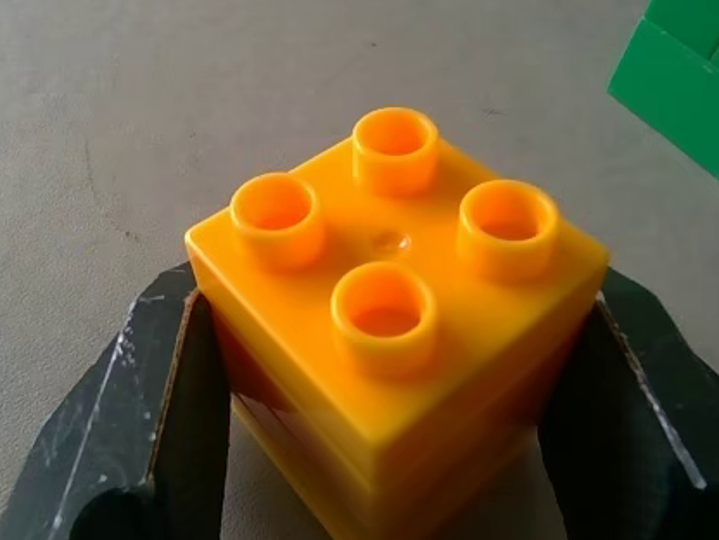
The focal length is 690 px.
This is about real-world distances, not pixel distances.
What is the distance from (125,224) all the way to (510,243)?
0.076m

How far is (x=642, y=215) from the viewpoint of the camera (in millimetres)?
127

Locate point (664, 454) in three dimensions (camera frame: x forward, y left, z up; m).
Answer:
(0.064, -0.027, -0.017)

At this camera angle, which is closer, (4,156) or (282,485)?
(282,485)

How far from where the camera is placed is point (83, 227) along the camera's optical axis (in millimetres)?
118

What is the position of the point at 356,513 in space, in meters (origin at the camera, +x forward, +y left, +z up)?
(0.077, 0.000, -0.027)

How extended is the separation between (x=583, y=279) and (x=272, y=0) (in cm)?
12.0

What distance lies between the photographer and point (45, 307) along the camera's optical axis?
0.108 meters

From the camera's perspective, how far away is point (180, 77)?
0.472ft

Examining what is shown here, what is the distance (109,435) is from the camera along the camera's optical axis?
63 millimetres

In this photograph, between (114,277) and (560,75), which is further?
(560,75)

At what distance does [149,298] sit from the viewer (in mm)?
85

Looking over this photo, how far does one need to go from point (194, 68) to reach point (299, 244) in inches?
3.52

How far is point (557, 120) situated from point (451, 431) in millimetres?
89

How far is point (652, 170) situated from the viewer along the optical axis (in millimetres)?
134

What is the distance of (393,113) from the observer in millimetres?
82

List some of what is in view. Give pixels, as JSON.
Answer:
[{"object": "yellow-orange cube", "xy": [400, 326]}]

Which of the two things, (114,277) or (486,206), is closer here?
(486,206)
